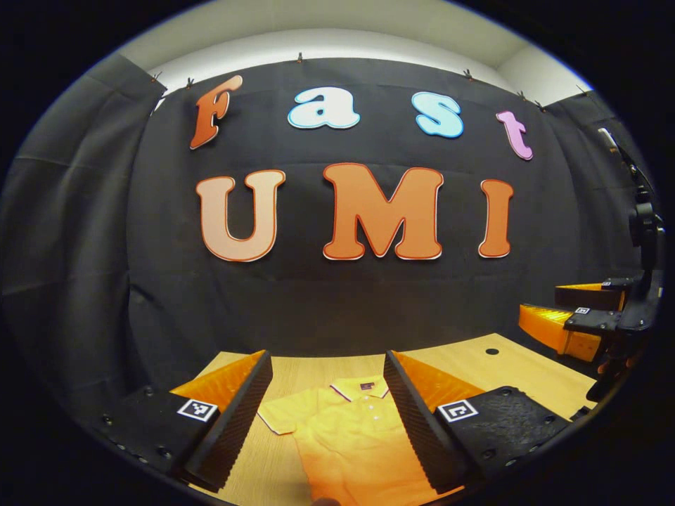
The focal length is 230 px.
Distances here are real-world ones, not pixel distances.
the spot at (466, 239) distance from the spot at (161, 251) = 107 cm
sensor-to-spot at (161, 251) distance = 62 cm
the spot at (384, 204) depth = 65 cm
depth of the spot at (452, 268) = 70 cm
